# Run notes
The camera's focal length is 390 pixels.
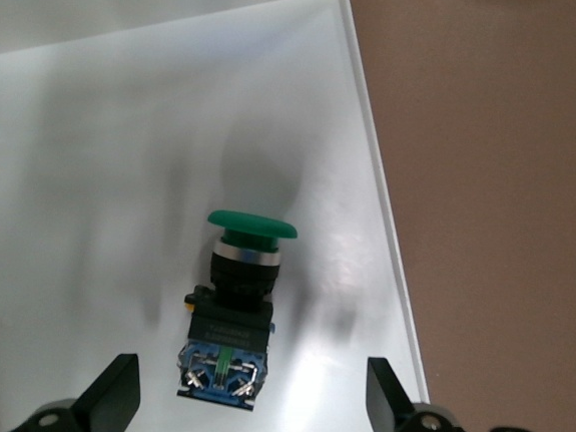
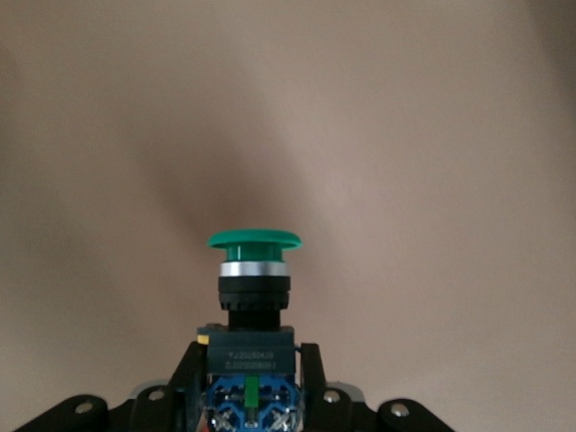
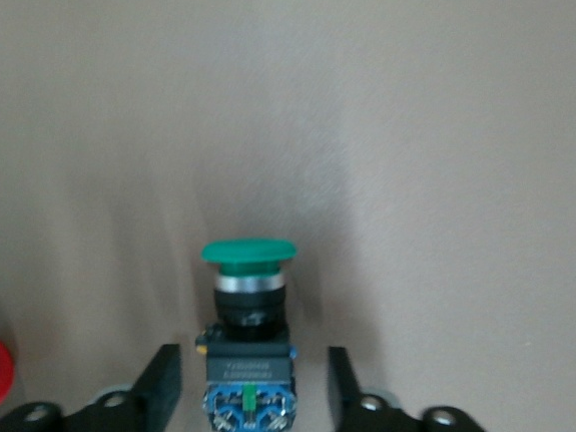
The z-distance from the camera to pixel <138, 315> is 0.173 m.
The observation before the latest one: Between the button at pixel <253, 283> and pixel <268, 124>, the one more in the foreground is the button at pixel <253, 283>.
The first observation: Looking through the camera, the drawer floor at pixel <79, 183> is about 0.196 m away.
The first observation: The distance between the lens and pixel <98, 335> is 0.194 m.
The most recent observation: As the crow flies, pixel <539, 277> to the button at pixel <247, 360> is 0.134 m.
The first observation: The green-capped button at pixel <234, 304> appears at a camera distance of 0.168 m.
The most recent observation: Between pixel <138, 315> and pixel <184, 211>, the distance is 0.051 m.
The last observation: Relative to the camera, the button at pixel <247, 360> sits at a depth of 0.148 m.
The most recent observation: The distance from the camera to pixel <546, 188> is 0.175 m.
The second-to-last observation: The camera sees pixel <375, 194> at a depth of 0.344 m.
